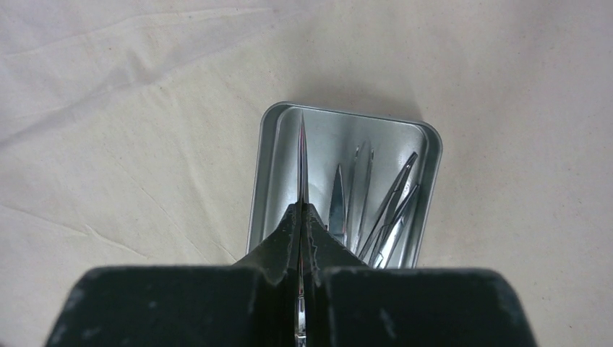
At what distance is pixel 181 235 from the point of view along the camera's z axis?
207 millimetres

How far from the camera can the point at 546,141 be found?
0.156m

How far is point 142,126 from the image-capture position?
19.8 cm

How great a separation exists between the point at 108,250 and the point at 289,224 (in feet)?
0.575

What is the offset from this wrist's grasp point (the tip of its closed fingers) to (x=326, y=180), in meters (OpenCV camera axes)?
(0.014, -0.013, 0.029)

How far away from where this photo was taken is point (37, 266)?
0.236m

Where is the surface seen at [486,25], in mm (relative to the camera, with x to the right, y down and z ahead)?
(89, -74, 153)

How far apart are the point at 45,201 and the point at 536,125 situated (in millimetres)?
314

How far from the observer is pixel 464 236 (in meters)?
0.172

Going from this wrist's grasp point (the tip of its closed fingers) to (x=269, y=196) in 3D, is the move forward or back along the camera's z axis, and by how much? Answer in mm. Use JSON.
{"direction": "forward", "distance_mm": 41}

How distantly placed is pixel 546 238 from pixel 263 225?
157 mm

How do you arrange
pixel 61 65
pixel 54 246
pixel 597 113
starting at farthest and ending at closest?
pixel 54 246, pixel 61 65, pixel 597 113

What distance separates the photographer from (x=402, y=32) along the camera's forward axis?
0.160 m

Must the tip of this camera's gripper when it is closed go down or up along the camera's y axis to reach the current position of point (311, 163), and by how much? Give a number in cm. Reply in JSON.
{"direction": "up", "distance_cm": 2.3}

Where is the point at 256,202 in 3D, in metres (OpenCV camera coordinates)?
(-0.029, 0.017, 0.189)

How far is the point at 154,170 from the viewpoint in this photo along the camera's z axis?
0.202 m

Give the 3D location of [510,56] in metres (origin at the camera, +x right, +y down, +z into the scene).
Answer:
(0.102, -0.058, 0.153)

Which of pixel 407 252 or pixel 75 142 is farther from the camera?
pixel 75 142

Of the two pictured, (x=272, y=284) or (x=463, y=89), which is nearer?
(x=272, y=284)

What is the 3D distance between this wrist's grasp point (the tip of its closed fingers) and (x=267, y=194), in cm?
4.6

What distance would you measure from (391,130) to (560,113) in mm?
81

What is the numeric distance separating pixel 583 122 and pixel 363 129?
10.6cm

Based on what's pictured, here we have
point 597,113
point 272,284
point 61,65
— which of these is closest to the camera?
point 272,284

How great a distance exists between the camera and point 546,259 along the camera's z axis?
16.6 cm

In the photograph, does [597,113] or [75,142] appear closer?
[597,113]

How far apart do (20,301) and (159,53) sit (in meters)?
0.228

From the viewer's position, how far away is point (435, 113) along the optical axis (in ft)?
0.538
